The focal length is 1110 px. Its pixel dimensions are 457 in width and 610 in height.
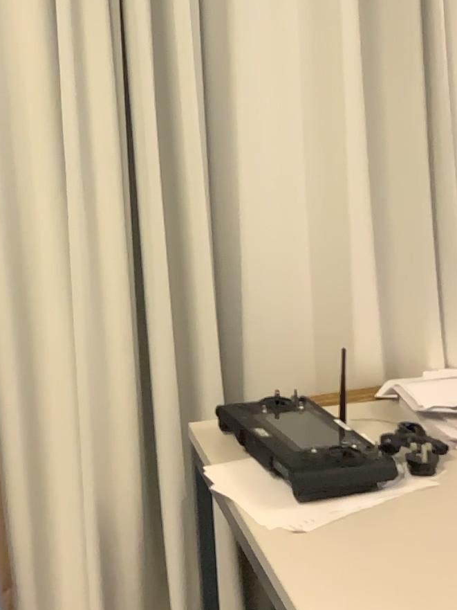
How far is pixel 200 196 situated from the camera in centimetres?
213

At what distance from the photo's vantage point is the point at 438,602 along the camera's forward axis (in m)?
1.43

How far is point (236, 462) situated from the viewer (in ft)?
6.00

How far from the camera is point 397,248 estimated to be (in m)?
2.29

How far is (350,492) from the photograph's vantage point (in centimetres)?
171

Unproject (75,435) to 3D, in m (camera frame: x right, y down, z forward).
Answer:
(-0.30, 0.25, 2.17)

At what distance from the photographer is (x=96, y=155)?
6.63 feet

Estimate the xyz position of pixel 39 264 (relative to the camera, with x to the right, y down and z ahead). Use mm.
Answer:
(-355, -75, 2077)

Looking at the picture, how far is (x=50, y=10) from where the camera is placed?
195cm

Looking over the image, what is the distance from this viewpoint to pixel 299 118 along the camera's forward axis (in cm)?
215

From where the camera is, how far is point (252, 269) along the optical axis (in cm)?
218

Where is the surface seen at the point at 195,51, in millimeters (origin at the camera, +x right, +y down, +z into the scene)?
(-61, -475, 2063)
